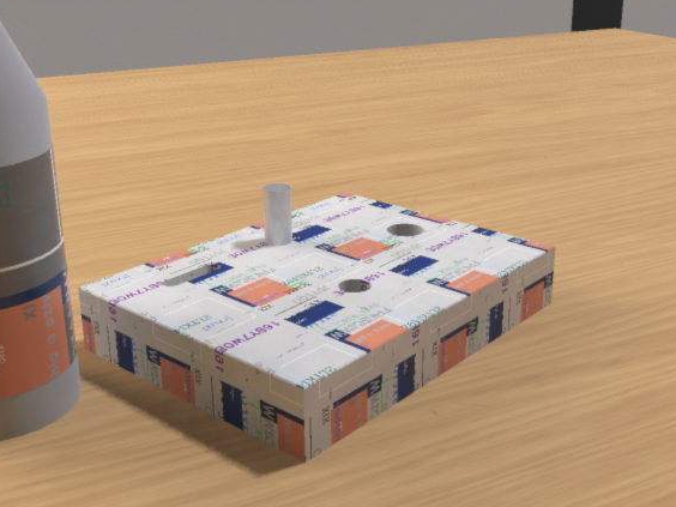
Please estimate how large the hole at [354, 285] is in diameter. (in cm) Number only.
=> 1.2
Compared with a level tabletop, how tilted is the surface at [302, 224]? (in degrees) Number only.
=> 0
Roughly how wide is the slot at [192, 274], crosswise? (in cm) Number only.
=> 0.7
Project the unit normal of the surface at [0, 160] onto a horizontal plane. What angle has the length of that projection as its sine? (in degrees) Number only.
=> 90
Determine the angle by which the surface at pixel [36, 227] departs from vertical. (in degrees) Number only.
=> 0
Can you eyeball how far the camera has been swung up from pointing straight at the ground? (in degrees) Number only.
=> 68
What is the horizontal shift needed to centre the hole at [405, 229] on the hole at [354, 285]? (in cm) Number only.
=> 6.4
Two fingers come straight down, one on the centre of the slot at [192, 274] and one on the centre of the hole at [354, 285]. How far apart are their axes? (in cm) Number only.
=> 6.3
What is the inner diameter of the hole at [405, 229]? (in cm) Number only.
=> 1.6
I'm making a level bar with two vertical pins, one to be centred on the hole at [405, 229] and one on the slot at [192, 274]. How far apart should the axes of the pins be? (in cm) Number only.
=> 9.7
